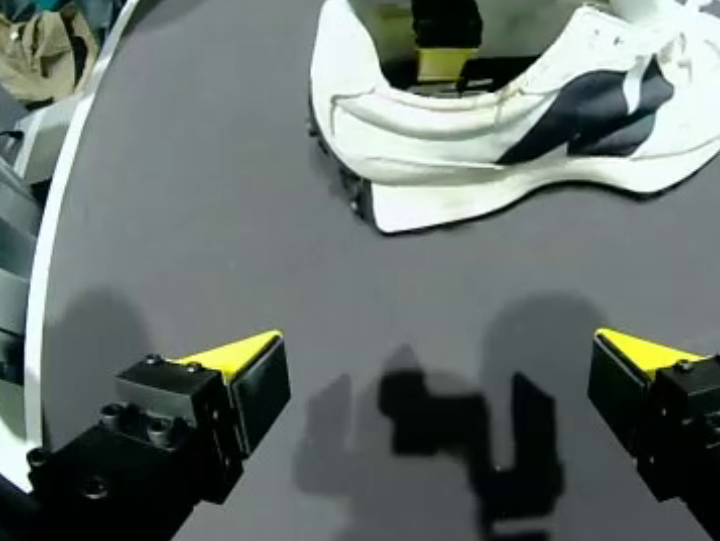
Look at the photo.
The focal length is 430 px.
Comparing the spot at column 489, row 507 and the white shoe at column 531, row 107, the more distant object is the spot at column 489, row 507.
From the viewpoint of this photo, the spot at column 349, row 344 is 0.234 m away.
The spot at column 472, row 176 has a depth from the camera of 0.201 m.
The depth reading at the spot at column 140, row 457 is 0.062 m.
